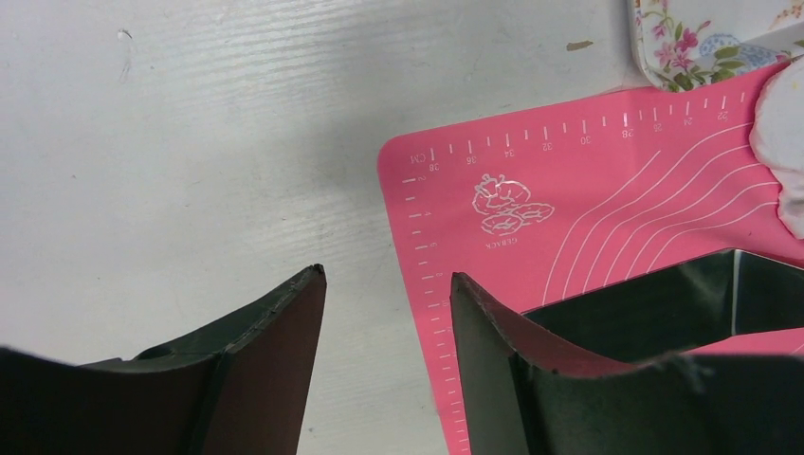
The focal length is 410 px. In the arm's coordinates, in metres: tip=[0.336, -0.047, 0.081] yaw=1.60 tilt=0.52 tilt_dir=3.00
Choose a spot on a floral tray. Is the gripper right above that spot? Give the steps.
Floral tray: at (704, 42)
Spot straight below the gripper: (378, 216)
Gap right in the picture ≈ 0.156 m
Gap up in the picture ≈ 0.084 m
Picture right, in the arm's axes = (cos(yaw), sin(yaw)) = (cos(1.60), sin(1.60)) = (-0.029, 1.000)
Picture up, in the arm's axes = (-sin(yaw), cos(yaw)) = (-1.000, -0.029)
Move = gap right × picture right + gap up × picture up = 0.156 × (-0.029, 1.000) + 0.084 × (-1.000, -0.029) = (-0.089, 0.154) m
Goal = tip + move = (0.336, -0.047) + (-0.089, 0.154) = (0.247, 0.107) m
Distance to move = √((-0.089)² + 0.154²) = 0.178 m
Lined up (within 0.02 m)? 0.178 ≥ 0.02, so no
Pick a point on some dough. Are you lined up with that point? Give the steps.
Dough: at (777, 133)
Spot straight below the gripper: (378, 216)
Gap right in the picture ≈ 0.205 m
Gap up in the picture ≈ 0.042 m
Picture right, in the arm's axes = (cos(yaw), sin(yaw)) = (cos(1.60), sin(1.60)) = (-0.029, 1.000)
Picture up, in the arm's axes = (-sin(yaw), cos(yaw)) = (-1.000, -0.029)
Move = gap right × picture right + gap up × picture up = 0.205 × (-0.029, 1.000) + 0.042 × (-1.000, -0.029) = (-0.048, 0.204) m
Goal = tip + move = (0.336, -0.047) + (-0.048, 0.204) = (0.288, 0.157) m
Distance to move = √((-0.048)² + 0.204²) = 0.210 m
Lined up (within 0.02 m)? 0.210 ≥ 0.02, so no
